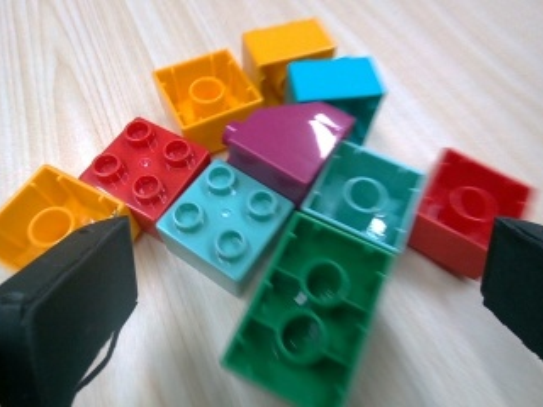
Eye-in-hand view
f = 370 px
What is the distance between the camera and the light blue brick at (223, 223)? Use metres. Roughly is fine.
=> 0.11
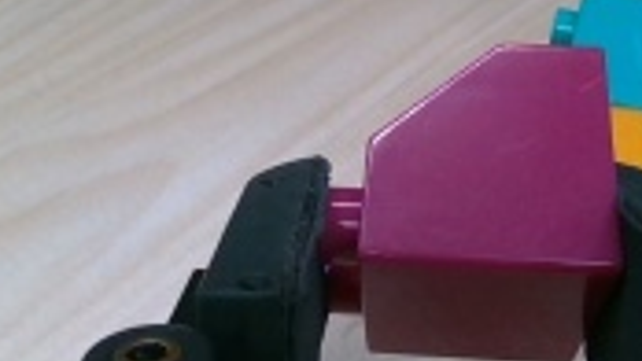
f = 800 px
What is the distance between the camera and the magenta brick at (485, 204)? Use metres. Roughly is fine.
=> 0.09
